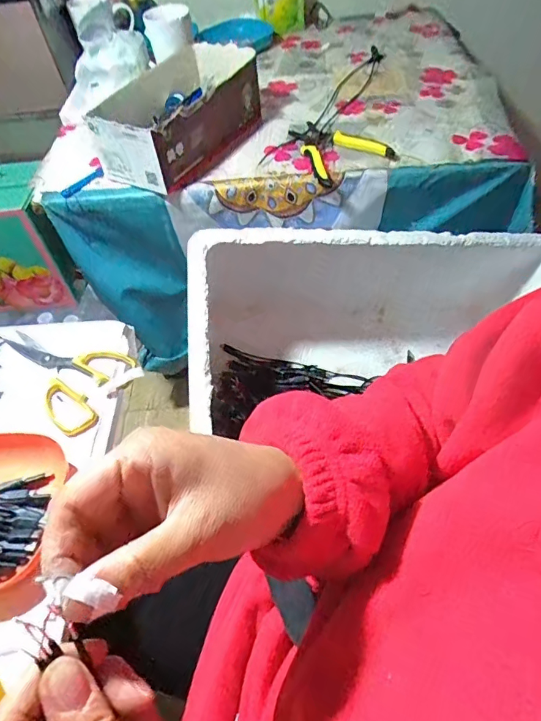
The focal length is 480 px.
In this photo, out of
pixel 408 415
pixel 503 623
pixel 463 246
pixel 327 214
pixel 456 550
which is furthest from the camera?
pixel 327 214

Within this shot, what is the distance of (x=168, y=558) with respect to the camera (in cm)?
19.8

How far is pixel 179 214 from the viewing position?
2.315 ft

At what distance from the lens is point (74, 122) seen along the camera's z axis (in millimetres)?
784

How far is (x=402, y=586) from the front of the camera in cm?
24.4

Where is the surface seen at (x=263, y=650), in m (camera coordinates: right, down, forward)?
(-0.006, 0.231, 0.379)

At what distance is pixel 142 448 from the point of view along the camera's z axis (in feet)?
0.715

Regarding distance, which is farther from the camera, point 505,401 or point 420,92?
point 420,92

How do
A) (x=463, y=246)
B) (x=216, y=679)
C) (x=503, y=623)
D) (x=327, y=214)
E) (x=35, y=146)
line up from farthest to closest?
1. (x=35, y=146)
2. (x=327, y=214)
3. (x=463, y=246)
4. (x=216, y=679)
5. (x=503, y=623)

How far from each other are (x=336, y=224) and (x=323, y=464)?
21.59 inches

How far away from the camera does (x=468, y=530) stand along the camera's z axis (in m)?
0.229

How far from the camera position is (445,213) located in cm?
74.2

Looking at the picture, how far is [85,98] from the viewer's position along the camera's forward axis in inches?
30.01

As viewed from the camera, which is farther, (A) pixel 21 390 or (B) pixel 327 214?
(B) pixel 327 214

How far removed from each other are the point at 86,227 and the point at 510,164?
24.55 inches

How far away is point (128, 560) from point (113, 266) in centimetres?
66.5

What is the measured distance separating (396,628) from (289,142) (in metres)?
0.665

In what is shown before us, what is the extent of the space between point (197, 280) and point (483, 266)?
0.396 m

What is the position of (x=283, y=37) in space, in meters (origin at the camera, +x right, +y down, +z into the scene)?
(0.025, -0.619, 0.912)

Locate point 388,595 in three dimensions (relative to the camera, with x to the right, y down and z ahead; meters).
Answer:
(0.061, 0.122, 0.248)

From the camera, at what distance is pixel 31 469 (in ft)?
1.453

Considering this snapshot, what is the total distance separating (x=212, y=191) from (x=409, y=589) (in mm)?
583

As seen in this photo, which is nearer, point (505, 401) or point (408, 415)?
point (505, 401)
